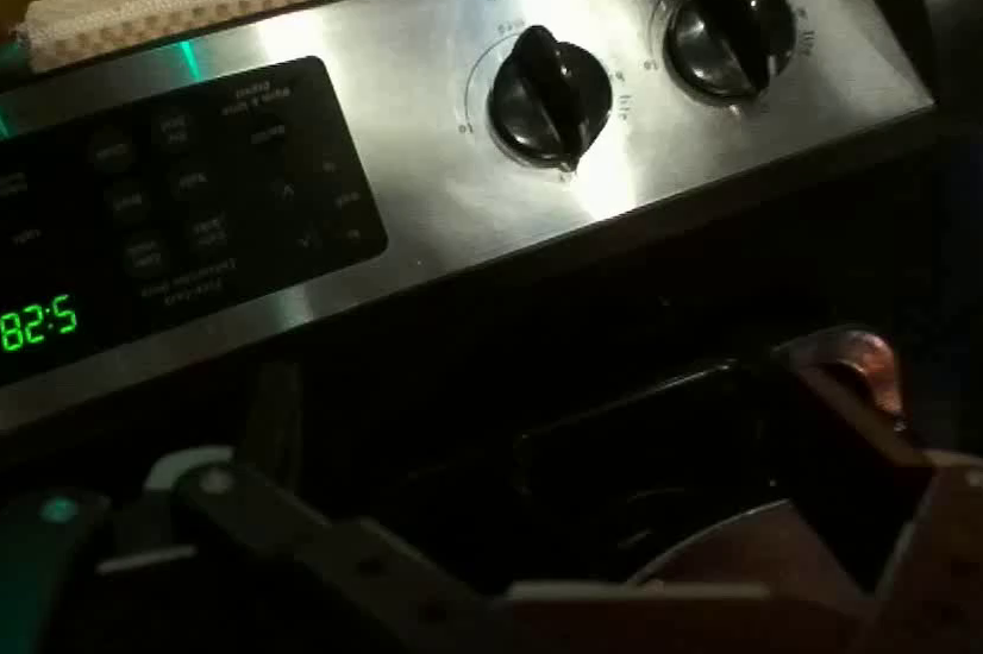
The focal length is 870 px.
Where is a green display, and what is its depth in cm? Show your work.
Position in the image: (45, 321)
Edges: (1, 335), (74, 312)
Size in pixels = sqrt((74 - 1)^2 + (335 - 312)^2) = 77 px
Actual size: about 2.9 cm
Depth = focal length * actual size / size in pixels = 870 * 2.9 / 77 = 32.8 cm
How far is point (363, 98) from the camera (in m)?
0.337
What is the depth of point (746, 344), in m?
0.343
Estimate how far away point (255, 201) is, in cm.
33.3
